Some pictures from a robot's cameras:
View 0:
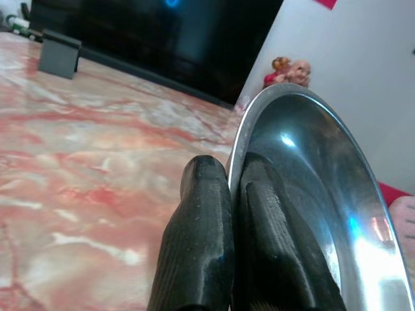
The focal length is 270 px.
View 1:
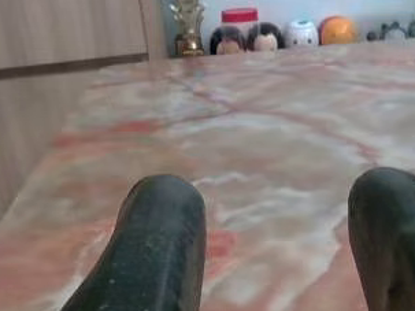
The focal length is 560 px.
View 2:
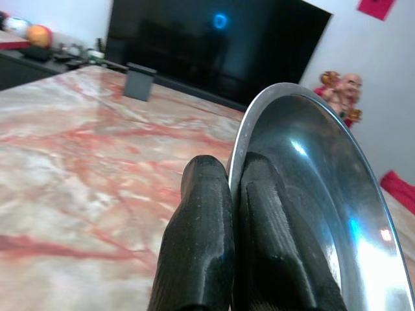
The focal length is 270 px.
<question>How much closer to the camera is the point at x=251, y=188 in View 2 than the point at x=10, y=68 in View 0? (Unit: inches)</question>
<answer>16.1 inches</answer>
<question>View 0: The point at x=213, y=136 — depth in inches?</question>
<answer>23.2 inches</answer>
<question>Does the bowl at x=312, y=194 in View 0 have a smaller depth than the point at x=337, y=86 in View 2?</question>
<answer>yes</answer>
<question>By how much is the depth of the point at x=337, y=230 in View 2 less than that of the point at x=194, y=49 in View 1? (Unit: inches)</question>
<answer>51.7 inches</answer>
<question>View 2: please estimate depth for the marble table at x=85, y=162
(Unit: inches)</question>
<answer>13.6 inches</answer>
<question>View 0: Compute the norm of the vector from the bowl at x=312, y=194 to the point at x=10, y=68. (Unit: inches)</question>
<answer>22.3 inches</answer>
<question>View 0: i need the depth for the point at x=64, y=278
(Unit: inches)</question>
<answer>7.5 inches</answer>
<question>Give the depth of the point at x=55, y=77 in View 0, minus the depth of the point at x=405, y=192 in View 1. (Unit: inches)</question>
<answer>17.2 inches</answer>
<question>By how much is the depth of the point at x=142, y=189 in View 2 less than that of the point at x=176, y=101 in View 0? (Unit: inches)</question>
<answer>15.0 inches</answer>
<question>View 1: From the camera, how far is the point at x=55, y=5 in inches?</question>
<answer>40.1 inches</answer>
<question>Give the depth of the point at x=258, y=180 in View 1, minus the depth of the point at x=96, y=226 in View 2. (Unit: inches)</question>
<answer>8.1 inches</answer>
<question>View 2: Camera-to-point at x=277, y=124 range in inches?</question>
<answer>6.6 inches</answer>
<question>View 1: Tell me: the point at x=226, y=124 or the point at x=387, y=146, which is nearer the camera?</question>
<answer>the point at x=387, y=146</answer>
